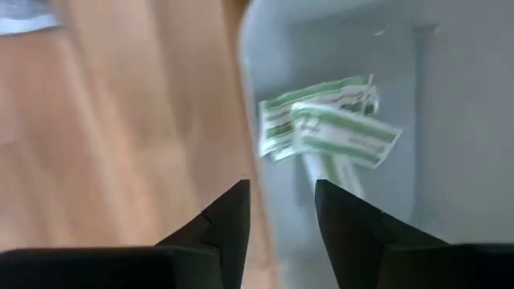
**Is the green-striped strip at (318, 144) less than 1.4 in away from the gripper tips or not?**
nope

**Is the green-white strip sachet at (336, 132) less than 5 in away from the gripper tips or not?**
yep

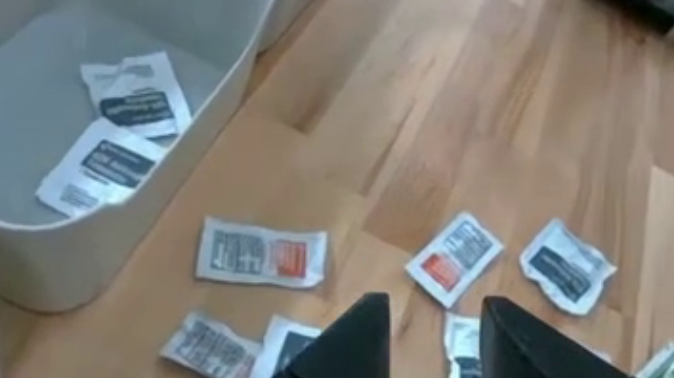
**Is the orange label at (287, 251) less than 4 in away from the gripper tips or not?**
nope

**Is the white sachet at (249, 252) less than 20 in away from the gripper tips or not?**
yep

